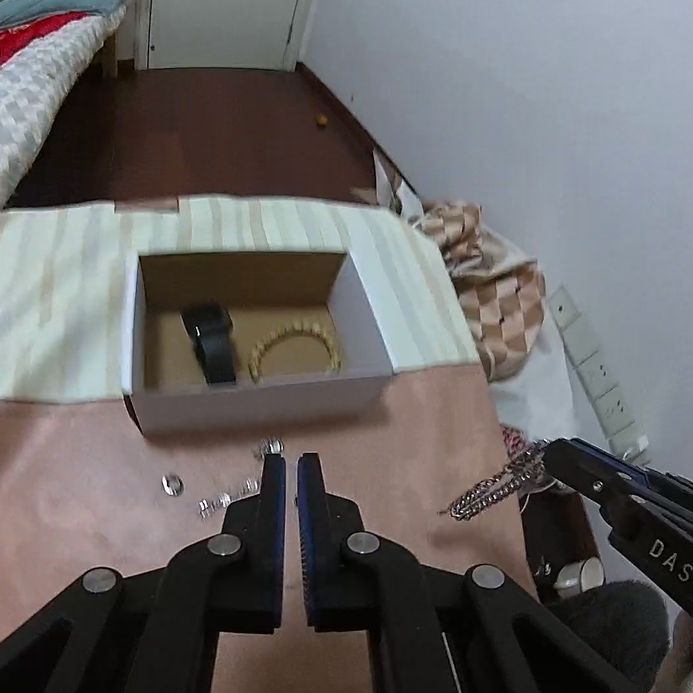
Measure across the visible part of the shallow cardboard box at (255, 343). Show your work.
Real size ≈ 13.6 cm
Edges: (253, 252), (258, 426)
Apparent size = √((258 − 253)² + (426 − 252)²) = 174 px
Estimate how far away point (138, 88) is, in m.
1.546
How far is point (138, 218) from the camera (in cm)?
39.3
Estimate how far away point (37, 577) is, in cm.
20.7
